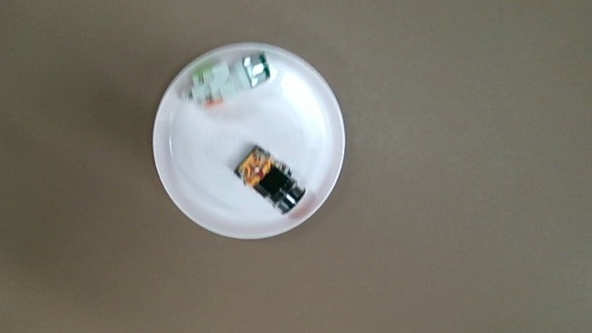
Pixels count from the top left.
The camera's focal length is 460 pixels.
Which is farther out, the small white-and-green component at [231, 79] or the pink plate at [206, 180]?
pink plate
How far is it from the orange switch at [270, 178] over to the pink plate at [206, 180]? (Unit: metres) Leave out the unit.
0.069
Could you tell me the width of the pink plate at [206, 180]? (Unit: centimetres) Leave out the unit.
18.7
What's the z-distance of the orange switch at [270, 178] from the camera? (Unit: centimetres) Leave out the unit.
43.4
